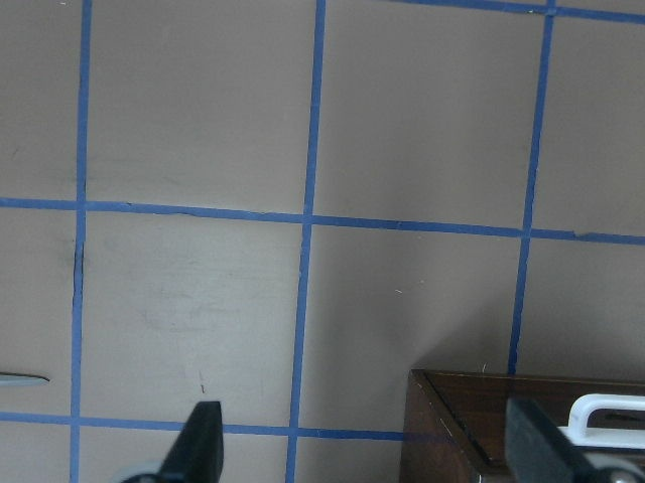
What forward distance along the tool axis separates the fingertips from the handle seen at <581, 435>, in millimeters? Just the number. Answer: 187
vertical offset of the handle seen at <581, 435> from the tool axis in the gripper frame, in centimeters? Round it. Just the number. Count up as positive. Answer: -11
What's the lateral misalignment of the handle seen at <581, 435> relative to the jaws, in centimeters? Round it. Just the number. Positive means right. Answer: +18
